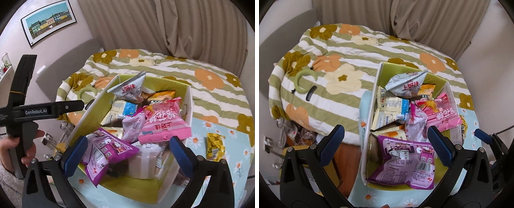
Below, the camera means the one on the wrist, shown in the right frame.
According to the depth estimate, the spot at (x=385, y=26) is 951 millimetres from the camera.
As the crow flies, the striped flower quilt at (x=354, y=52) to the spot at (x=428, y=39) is 976 millimetres.
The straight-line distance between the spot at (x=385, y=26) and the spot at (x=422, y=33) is 472 millimetres.
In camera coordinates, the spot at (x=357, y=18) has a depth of 846 millimetres.
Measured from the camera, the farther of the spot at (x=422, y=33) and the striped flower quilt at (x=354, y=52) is the spot at (x=422, y=33).
